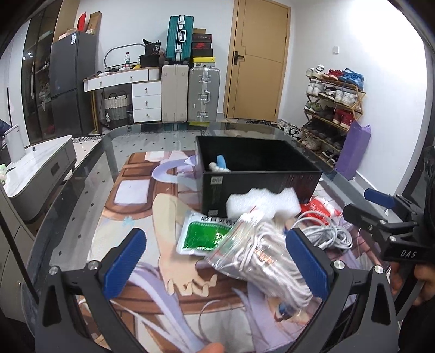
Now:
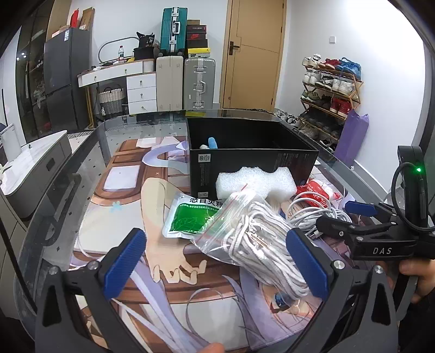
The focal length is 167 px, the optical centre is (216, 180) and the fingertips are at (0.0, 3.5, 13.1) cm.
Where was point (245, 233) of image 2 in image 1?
[254, 252]
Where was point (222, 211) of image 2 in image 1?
[233, 231]
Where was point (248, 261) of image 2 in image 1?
[256, 276]
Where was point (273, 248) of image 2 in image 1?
[279, 265]
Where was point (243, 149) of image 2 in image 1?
[252, 173]
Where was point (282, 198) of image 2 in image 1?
[287, 217]
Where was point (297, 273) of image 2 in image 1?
[299, 286]
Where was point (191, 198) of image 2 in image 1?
[202, 216]
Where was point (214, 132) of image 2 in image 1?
[223, 150]
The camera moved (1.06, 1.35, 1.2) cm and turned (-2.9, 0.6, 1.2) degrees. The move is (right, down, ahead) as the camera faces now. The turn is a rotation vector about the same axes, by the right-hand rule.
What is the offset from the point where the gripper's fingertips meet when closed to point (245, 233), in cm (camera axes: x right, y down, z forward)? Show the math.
Match in image 1: (254, 252)
Lens distortion: small
With the camera's turn undone = (254, 252) rotated by (2.9, -0.6, -1.2) degrees = (253, 241)
Shift in x = 253 - 245 = 8 px, too small to triangulate
Depth by eye ≈ 12.9 cm
Right of the camera ≈ 2.4 cm
Down from the camera ≈ 4.3 cm
From the fingertips = (right, down, depth) - fingertips = (2.4, 4.3, 12.9) - (0.0, 3.5, 13.1) = (2.4, 0.8, -0.2) cm
Would the fingertips close on that exact spot? maybe
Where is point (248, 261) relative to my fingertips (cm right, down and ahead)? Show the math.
Match in image 1: (256, 276)
Lens distortion: too large to triangulate
Depth by eye ≈ 12.0 cm
Right of the camera ≈ 2.6 cm
Down from the camera ≈ 6.4 cm
From the fingertips = (right, down, depth) - fingertips = (2.6, 6.4, 12.0) - (0.0, 3.5, 13.1) = (2.6, 2.9, -1.1) cm
Would the fingertips close on that exact spot? no
